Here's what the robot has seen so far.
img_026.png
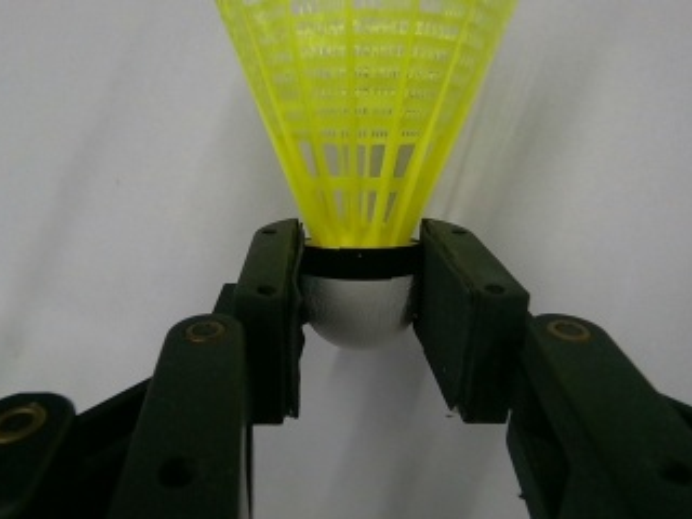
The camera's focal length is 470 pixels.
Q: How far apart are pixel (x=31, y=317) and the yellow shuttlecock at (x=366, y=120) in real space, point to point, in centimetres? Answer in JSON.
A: {"answer_cm": 14.0}
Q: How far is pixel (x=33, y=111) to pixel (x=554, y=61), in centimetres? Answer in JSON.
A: {"answer_cm": 17.5}
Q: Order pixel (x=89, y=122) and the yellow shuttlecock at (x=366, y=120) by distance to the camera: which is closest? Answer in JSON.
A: {"answer": "yellow shuttlecock at (x=366, y=120)"}
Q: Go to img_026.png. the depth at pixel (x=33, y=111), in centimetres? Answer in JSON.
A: {"answer_cm": 16.6}
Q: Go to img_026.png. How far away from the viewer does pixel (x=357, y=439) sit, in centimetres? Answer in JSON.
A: {"answer_cm": 12.3}
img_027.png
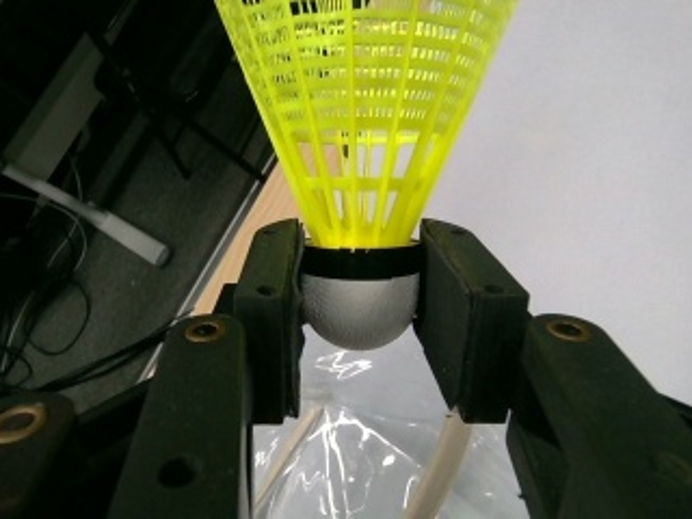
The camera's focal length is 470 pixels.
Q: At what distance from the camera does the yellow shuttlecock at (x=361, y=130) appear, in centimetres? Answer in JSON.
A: {"answer_cm": 7.6}
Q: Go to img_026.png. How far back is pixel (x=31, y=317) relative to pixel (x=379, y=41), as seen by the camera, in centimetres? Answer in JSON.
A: {"answer_cm": 8.3}
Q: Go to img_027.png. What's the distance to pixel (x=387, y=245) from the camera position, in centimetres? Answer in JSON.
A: {"answer_cm": 8.8}
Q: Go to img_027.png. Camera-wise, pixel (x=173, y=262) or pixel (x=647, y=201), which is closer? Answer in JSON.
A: {"answer": "pixel (x=647, y=201)"}
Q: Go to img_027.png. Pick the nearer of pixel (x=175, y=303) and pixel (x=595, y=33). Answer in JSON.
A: {"answer": "pixel (x=595, y=33)"}
